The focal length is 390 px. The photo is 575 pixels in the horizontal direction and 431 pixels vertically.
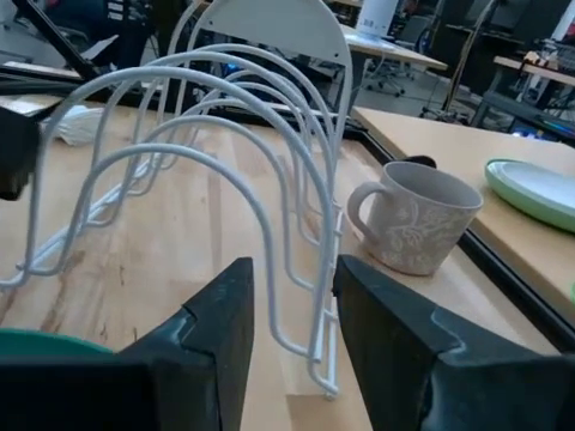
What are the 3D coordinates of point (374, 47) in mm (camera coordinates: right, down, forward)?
(486, -953, 2234)

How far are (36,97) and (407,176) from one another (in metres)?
0.619

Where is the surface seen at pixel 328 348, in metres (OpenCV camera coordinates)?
(0.032, 0.106, 0.310)

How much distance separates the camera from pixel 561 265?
541mm

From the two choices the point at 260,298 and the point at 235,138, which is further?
the point at 235,138

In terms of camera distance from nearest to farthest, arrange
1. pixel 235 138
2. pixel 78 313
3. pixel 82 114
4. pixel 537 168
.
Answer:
pixel 78 313 < pixel 82 114 < pixel 235 138 < pixel 537 168

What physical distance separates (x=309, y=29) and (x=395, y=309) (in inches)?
17.15

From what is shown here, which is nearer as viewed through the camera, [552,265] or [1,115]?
[1,115]

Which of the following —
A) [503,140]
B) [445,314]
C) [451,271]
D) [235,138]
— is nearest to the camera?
[445,314]

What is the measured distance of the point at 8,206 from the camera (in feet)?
1.174

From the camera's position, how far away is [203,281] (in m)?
0.338

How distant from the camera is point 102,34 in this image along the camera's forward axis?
2.639 metres

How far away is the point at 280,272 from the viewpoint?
1.246ft

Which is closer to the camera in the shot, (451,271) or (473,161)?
(451,271)

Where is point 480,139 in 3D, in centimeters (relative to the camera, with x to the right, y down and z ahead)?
(52.8, -20.9, 110.6)

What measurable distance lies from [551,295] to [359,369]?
1.629ft

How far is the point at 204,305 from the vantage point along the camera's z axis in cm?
7.4

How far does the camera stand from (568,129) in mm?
2823

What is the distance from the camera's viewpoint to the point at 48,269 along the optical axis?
295 millimetres

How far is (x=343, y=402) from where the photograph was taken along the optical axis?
270 millimetres

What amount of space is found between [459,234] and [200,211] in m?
0.275

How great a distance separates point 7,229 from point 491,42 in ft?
13.438

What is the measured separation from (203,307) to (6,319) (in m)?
0.261
